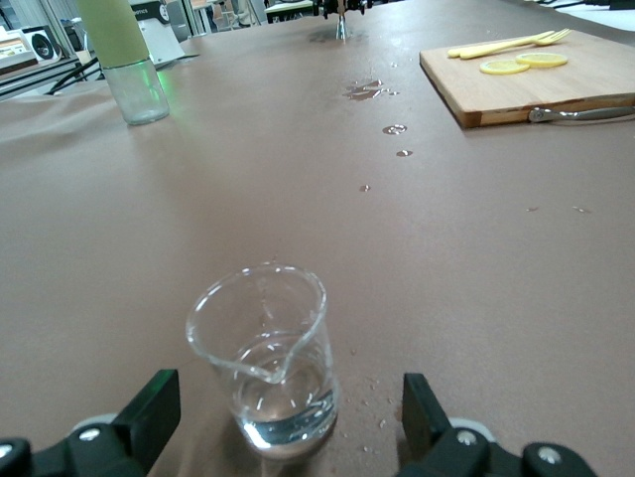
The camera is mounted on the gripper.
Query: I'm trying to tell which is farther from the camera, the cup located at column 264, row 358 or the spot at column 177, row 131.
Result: The spot at column 177, row 131.
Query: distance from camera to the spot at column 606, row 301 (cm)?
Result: ~18.3 centimeters.
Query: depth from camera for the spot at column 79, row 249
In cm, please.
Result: ~29.9 centimeters.
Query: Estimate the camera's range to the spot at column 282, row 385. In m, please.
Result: ~0.157 meters.
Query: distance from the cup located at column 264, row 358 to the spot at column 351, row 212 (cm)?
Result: ~13.7 centimeters.
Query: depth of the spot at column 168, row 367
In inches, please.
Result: ~7.5 inches.
